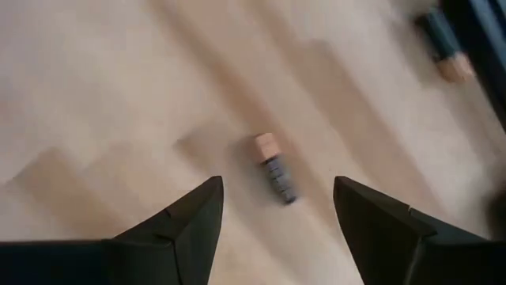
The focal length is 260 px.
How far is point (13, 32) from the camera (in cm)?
13.8
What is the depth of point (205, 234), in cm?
8.0
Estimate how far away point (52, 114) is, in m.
0.148
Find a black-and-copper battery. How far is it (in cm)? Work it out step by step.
Pixel: (269, 151)
Edges: (261, 133), (287, 203)
Span in the image = √((287 − 261)² + (203 − 133)²) = 75 px
Actual span ≈ 5.0 cm
Distance = focal length × actual span ÷ span in the image = 260 × 5.0 ÷ 75 = 17.3 cm
